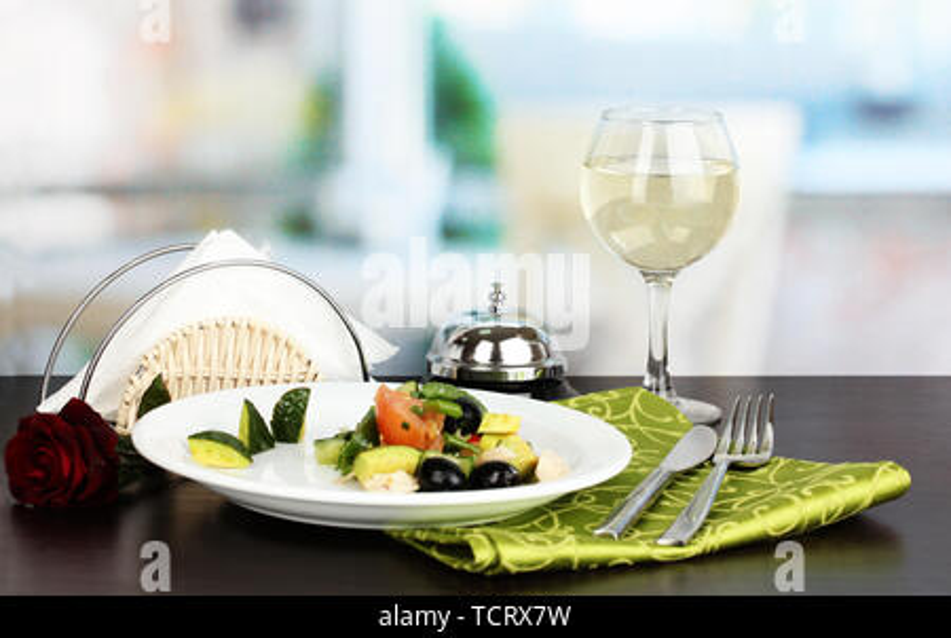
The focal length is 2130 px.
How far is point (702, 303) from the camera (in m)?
1.432
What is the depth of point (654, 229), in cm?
121.5
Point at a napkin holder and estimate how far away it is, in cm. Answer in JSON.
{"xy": [206, 366], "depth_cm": 120.0}
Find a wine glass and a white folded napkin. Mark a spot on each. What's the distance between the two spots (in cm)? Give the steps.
Wine glass: at (662, 208), depth: about 120.6 cm
White folded napkin: at (229, 303), depth: about 122.6 cm
Gap across the image: about 25.3 cm
Depth gap = 122.6 - 120.6 = 2.0 cm
Distance = sqrt(gap across the image^2 + depth gap^2) = sqrt(25.3^2 + 2.0^2) = 25.4 cm
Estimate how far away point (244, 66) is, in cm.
139.6
